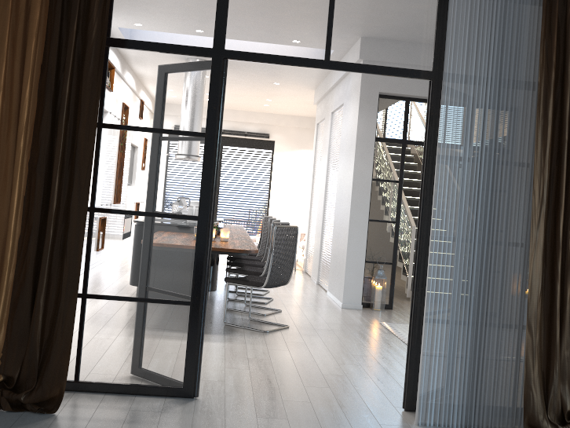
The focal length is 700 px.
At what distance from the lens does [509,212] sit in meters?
4.17

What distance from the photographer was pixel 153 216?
4.25m

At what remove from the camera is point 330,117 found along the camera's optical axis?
10.9m

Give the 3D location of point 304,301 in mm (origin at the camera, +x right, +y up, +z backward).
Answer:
(246, -1112, -8944)

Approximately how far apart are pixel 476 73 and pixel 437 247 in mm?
1070

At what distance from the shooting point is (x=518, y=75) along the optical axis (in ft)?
13.7

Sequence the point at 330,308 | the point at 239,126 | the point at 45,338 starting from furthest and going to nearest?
the point at 239,126
the point at 330,308
the point at 45,338

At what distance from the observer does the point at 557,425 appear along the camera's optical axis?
4.06 metres

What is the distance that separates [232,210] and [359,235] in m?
8.71

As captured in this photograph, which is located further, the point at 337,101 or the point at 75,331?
the point at 337,101

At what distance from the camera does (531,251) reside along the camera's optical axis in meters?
4.02

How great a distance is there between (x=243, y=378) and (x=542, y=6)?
3101mm

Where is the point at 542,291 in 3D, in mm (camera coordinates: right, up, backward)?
(1518, -456, -4111)

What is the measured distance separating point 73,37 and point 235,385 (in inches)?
95.7

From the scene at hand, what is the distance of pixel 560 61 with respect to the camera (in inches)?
163

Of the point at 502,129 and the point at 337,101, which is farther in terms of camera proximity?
the point at 337,101

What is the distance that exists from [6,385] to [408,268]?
6.95 meters

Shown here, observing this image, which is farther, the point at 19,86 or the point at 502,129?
the point at 502,129

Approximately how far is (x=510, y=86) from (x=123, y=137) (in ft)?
7.74

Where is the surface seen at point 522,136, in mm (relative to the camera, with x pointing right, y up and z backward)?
(1431, 469, -4175)

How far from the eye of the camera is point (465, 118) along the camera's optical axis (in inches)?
163

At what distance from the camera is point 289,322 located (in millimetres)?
7281

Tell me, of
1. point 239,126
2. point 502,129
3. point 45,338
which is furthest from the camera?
point 239,126
